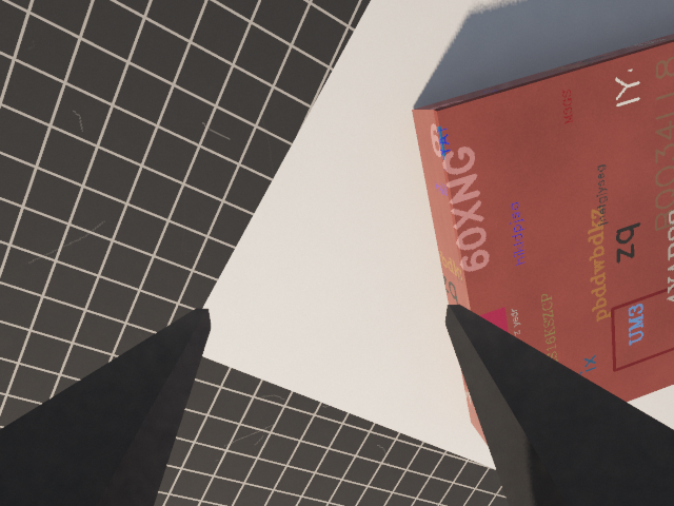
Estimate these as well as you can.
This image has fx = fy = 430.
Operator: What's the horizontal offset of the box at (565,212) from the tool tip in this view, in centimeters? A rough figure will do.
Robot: right: 9 cm
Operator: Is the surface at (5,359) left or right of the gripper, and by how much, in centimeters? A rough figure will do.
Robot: left: 13 cm
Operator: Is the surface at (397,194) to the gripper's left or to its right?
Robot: right
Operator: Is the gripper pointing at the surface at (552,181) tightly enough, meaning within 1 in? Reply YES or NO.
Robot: NO
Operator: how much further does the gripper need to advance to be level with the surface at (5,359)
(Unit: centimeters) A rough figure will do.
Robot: ~5 cm
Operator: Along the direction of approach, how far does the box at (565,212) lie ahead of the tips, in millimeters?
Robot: ~68 mm
